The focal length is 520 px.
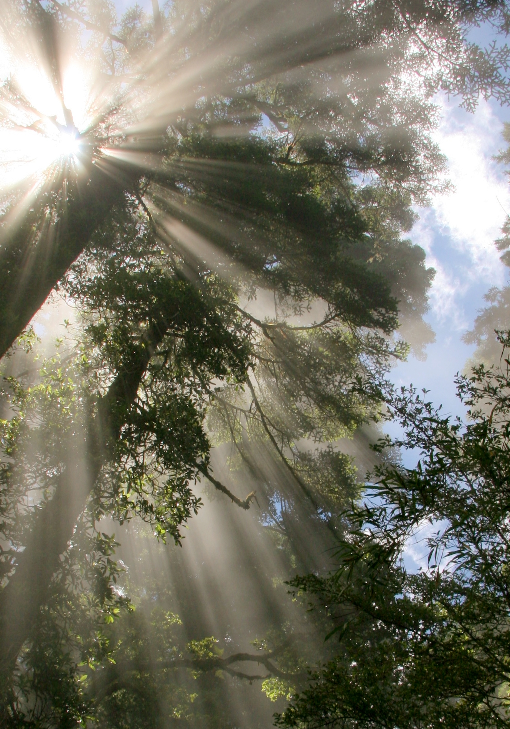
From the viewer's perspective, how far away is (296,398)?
9.57 metres

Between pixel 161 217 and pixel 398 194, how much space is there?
5.22m

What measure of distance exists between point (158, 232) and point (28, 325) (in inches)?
121

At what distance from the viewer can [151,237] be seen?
7.81m

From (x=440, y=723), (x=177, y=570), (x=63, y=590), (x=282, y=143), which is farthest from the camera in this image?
(x=177, y=570)

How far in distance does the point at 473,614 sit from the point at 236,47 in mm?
10853

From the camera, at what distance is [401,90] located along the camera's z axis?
11.6 meters

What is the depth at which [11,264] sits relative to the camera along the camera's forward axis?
6.33m

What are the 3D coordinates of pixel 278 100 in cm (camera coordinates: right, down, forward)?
(51, -555, 1198)

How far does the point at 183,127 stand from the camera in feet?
29.9

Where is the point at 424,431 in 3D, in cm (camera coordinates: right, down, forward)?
(137, 56, 414)

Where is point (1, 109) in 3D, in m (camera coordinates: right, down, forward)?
(-3.78, -3.72, 8.33)

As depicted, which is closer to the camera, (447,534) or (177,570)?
(447,534)

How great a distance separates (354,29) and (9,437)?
9.82 m

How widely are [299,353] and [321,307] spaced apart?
4.86 metres

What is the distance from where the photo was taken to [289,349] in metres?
9.46

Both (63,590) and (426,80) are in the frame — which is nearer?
(63,590)

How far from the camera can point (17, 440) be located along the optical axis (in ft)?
20.0

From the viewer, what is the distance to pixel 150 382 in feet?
22.8

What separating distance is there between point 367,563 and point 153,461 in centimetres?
332

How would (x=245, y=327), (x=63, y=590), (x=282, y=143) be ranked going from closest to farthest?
(x=63, y=590) < (x=245, y=327) < (x=282, y=143)

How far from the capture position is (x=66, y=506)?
579cm

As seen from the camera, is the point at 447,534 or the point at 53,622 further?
the point at 53,622
